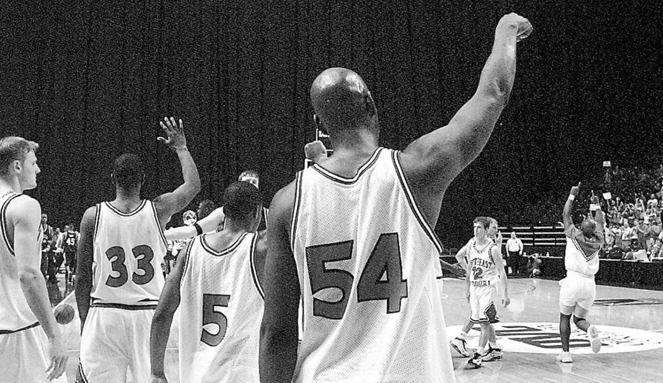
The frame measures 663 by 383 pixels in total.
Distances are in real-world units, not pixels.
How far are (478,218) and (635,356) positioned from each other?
248 centimetres

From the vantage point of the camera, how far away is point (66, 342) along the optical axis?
9437 millimetres

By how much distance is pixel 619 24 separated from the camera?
2715 centimetres

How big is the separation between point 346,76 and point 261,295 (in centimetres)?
139

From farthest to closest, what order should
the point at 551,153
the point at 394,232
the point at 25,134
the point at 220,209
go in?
1. the point at 551,153
2. the point at 25,134
3. the point at 220,209
4. the point at 394,232

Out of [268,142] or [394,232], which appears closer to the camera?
[394,232]

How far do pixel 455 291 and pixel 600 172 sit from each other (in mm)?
12471

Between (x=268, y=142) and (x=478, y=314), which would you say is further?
(x=268, y=142)

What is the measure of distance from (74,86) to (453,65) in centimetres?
1209

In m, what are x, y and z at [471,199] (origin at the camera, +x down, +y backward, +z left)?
(0.29, -26.88, -5.02)

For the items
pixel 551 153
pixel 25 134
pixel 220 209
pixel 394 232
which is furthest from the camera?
pixel 551 153

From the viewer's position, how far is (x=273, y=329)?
194 cm

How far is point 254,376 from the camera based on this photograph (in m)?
3.13

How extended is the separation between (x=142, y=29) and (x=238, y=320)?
747 inches

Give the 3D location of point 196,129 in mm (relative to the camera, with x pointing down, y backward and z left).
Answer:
(-1781, -21622, 3877)

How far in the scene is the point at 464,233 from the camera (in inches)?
1046

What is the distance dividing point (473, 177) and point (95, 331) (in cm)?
2400

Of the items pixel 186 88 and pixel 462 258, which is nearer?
pixel 462 258

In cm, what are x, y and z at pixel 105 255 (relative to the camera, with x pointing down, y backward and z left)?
(36, -413, 124)

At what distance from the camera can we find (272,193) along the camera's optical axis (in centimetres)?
2243

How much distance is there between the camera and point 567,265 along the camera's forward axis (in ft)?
27.6

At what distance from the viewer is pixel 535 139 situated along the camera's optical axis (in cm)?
2799

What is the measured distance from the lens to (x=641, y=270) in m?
17.9
